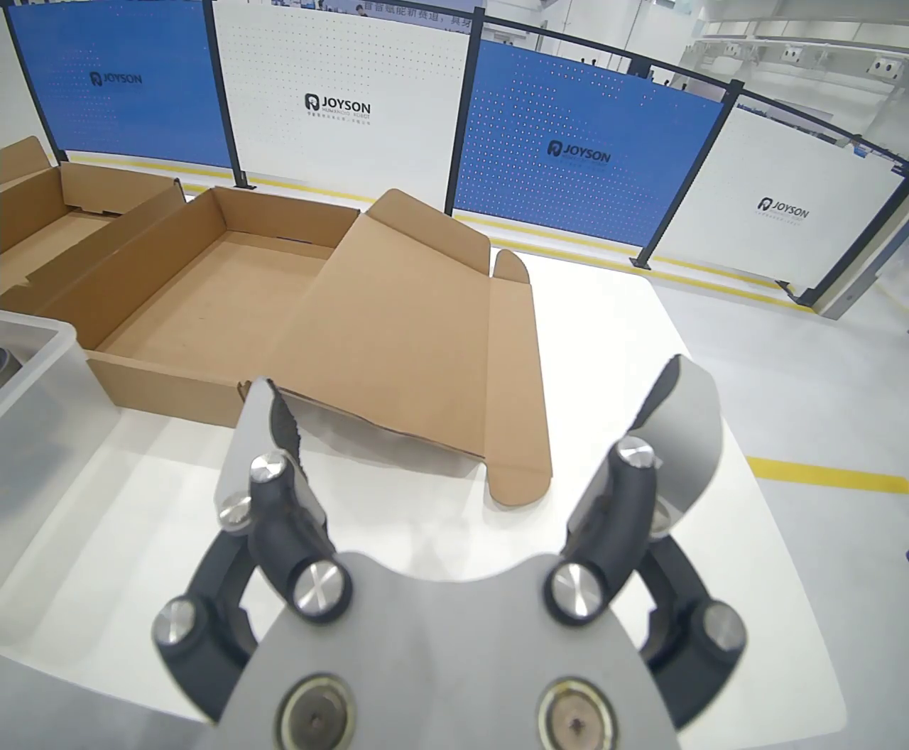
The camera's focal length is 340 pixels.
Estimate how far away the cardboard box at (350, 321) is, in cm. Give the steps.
Real span ≈ 48.0 cm
Edges: (106, 258), (539, 370)
Apparent span = √((539 - 106)² + (370 - 258)²) = 447 px
Depth = focal length · real span / apparent span = 340 · 48.0 / 447 = 36.5 cm
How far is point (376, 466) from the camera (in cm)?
29.1
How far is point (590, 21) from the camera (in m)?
2.076
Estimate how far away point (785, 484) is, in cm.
126.7
